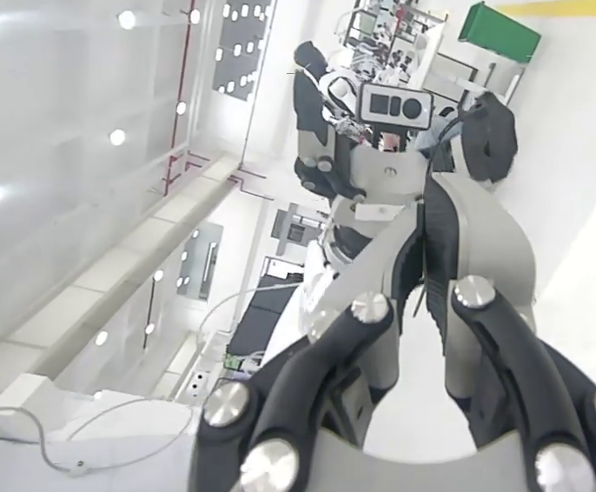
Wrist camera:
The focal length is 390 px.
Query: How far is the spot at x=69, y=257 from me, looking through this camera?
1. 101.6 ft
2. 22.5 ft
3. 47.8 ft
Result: 2
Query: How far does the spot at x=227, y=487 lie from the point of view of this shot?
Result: 0.2 ft
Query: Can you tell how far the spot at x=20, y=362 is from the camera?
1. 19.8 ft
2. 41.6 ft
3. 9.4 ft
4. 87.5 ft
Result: 1
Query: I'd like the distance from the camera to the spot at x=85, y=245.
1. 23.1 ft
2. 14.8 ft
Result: 1
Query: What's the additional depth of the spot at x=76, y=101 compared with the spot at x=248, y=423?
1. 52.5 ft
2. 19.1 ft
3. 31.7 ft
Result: 2
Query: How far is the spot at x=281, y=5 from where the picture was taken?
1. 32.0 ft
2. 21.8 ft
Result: 2
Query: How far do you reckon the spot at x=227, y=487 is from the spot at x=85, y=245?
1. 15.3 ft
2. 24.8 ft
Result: 2
